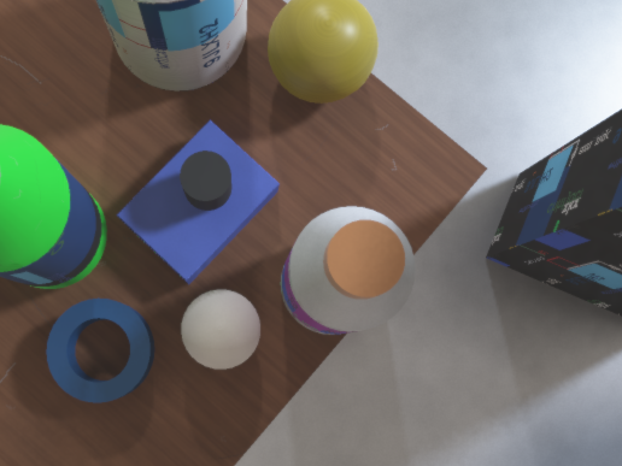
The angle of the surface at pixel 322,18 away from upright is 82 degrees.
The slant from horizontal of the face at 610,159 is 90 degrees.
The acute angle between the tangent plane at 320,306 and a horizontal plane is 58 degrees.
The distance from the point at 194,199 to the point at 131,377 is 95 mm.
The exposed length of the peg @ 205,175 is 25 mm.
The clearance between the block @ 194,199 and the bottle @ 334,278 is 28 mm.
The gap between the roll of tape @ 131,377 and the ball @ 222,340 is 17 mm.
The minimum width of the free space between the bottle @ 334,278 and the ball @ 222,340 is 16 mm.
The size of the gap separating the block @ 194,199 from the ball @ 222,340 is 10 mm.
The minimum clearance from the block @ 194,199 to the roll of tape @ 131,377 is 29 mm.
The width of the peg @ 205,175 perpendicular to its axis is 25 mm.
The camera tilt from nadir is 11 degrees.
